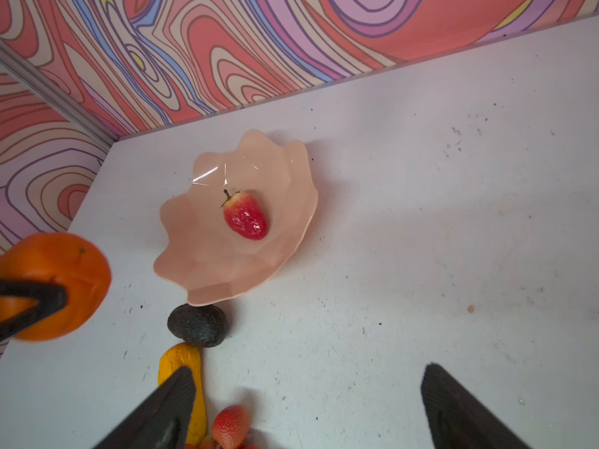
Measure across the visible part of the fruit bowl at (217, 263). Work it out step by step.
True size ≈ 24.0 cm
Opposite edges: (184, 288), (292, 141)
Size in pixels = √((292 - 184)² + (288 - 141)²) = 182 px
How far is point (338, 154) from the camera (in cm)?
41.6
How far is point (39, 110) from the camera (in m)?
0.625
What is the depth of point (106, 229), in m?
0.557
